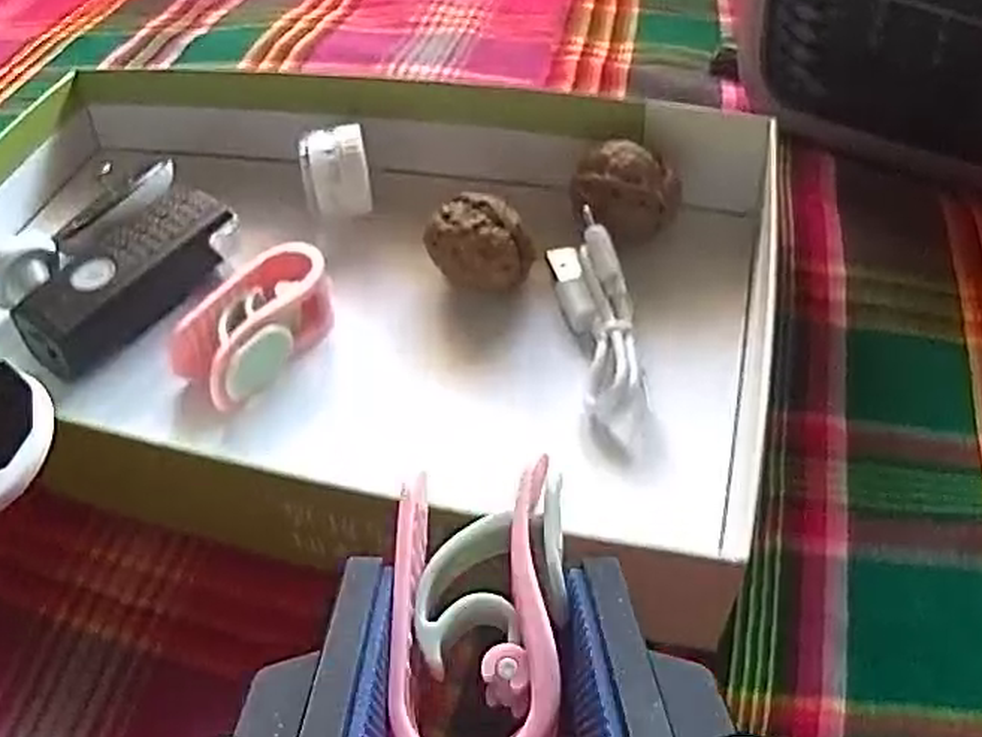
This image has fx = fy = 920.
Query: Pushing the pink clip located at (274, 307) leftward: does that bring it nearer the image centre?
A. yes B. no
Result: B
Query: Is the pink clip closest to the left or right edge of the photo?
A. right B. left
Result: B
